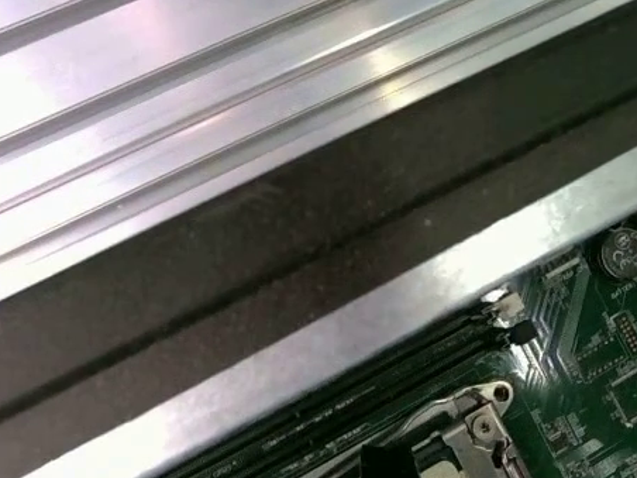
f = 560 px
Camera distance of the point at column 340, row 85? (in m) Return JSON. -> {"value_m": 0.227}
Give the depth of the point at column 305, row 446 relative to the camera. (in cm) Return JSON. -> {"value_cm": 18.9}
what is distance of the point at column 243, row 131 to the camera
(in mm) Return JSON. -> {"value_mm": 222}
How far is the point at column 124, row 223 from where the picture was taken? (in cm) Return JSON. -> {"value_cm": 21.4}
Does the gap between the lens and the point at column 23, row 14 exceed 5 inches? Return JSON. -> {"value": true}
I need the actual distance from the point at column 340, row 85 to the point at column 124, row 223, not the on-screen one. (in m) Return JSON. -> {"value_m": 0.100}
